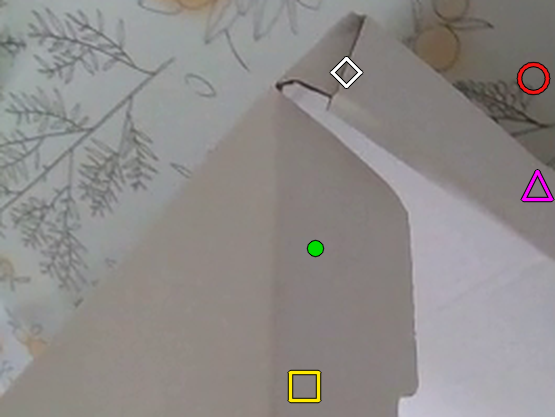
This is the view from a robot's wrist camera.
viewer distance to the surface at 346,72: 12 centimeters
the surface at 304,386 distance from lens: 10 centimeters
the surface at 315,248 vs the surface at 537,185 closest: the surface at 315,248
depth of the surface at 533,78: 19 centimeters
